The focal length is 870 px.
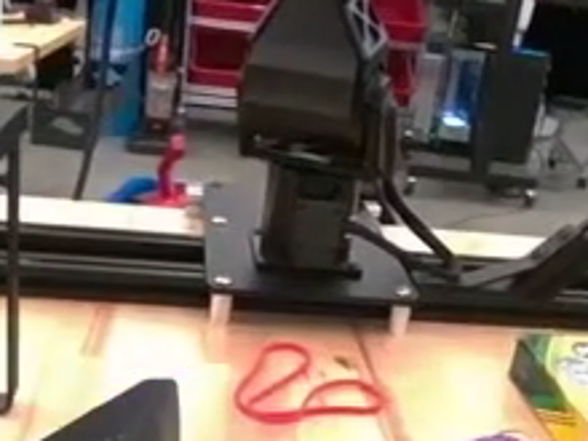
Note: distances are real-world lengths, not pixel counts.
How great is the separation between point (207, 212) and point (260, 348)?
162 millimetres

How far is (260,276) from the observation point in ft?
1.672

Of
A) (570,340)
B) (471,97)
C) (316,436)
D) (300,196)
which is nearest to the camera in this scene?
(316,436)

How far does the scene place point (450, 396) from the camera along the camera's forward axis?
442mm

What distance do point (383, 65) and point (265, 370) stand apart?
184mm

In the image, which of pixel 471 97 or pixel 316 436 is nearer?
pixel 316 436

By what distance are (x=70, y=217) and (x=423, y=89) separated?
11.308ft

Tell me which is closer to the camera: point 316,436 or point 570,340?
point 316,436

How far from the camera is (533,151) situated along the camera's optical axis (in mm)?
4005

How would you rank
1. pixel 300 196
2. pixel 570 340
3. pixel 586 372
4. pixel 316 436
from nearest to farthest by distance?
pixel 316 436 < pixel 586 372 < pixel 570 340 < pixel 300 196

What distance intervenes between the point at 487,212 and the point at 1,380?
327.4 centimetres

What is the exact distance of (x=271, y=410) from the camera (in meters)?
0.411

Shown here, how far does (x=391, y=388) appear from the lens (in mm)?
445

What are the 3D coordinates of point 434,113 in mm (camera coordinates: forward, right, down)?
(3932, 639, -478)

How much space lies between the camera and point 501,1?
3.772m

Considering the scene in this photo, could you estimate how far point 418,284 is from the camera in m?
0.534

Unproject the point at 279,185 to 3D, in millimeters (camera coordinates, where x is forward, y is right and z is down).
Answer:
(512, -8, -20)

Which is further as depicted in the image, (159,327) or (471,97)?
(471,97)

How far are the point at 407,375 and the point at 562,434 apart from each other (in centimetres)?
8.9

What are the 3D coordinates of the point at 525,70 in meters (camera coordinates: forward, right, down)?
(3.702, 0.990, -0.635)

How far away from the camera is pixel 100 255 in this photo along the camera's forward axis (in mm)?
548

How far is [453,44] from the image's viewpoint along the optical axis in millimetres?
3879

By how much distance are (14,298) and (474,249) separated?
0.407 m
